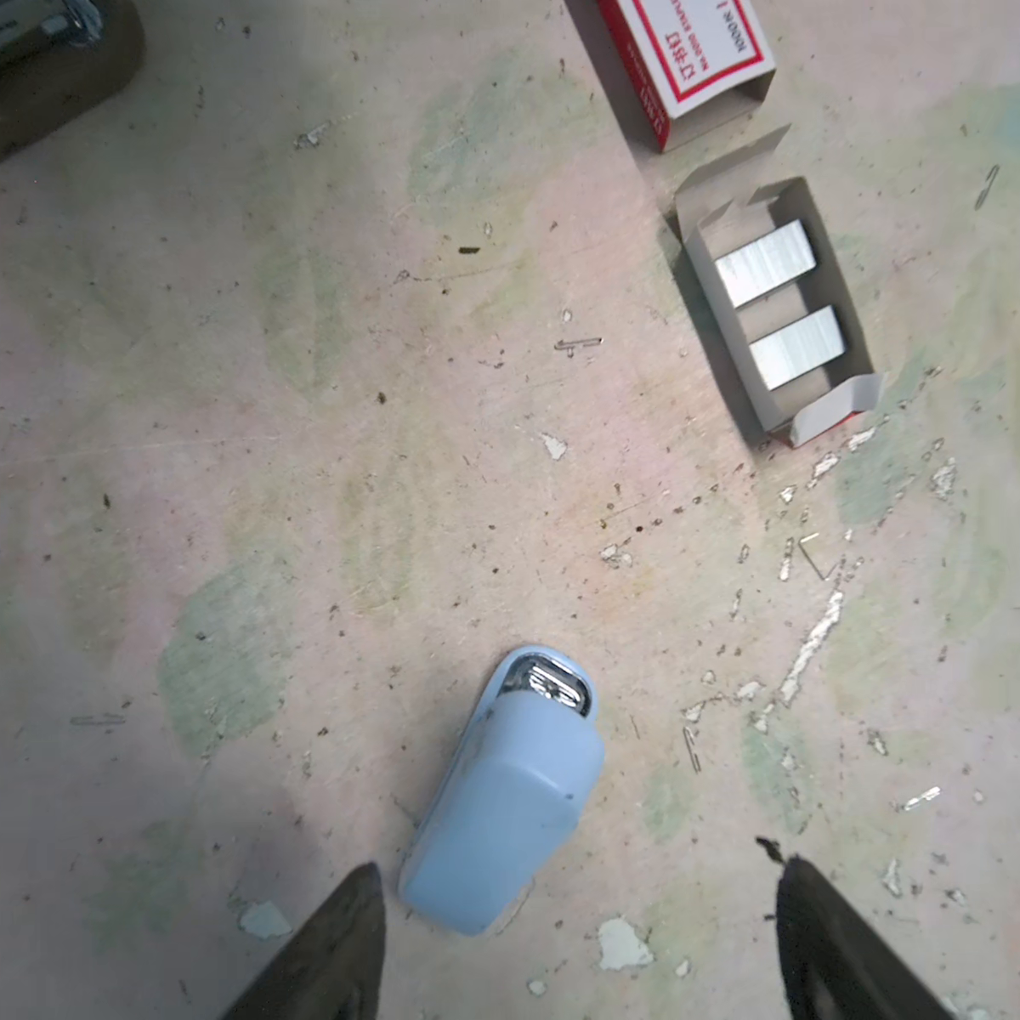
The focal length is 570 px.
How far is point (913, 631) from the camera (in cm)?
16.2
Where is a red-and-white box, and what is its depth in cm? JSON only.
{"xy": [686, 53], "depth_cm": 13.5}
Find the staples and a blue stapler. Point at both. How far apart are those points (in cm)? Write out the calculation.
Staples: pixel (762, 265), depth ≈ 14.7 cm
Blue stapler: pixel (503, 813), depth ≈ 11.2 cm
Gap across the image ≈ 13.2 cm
Depth gap = 14.7 - 11.2 = 3.5 cm
Straight-line distance = sqrt(gap across the image^2 + depth gap^2) = sqrt(13.2^2 + 3.5^2) = 13.7 cm
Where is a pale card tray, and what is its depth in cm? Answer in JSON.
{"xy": [835, 414], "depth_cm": 14.3}
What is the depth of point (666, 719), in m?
0.16
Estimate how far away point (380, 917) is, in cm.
8.7
